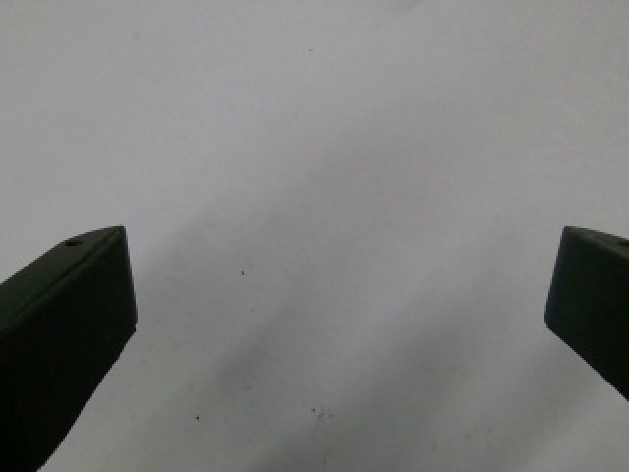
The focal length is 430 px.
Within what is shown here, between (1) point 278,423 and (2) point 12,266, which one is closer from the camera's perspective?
(1) point 278,423

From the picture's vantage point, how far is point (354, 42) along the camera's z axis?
0.168 m

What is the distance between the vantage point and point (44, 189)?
151 mm

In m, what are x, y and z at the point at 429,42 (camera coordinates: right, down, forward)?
(0.045, -0.075, 0.165)

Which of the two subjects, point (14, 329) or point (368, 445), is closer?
point (14, 329)

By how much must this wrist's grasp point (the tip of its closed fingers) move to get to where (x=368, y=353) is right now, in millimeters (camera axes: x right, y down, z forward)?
(7, 32, 13)

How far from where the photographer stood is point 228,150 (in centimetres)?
15.3

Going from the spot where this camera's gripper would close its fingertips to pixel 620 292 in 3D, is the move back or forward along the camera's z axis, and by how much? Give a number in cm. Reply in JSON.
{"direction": "back", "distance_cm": 3.8}

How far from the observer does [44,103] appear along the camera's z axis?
6.53 inches

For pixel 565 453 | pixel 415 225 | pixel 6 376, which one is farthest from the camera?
pixel 415 225

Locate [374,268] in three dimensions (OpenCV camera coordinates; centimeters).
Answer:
(1.9, 1.0, 13.4)

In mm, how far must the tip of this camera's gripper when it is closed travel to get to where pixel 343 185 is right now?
38

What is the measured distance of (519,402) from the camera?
0.117 meters

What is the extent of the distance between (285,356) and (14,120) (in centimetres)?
14.0

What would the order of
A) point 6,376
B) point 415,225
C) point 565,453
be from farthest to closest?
point 415,225, point 565,453, point 6,376

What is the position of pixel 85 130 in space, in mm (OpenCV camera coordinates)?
(-87, -40, 160)

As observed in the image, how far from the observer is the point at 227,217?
14.3cm

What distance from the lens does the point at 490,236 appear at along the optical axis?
0.135m

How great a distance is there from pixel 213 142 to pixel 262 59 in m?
0.041

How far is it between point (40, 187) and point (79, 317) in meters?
0.104

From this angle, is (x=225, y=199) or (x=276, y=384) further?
(x=225, y=199)

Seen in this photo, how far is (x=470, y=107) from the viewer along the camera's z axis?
0.153 meters

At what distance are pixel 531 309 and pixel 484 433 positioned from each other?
38 millimetres

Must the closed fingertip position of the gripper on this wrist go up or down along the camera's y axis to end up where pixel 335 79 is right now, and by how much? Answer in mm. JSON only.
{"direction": "up", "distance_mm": 61}

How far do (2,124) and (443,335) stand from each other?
0.586ft

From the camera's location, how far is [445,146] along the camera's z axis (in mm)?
148
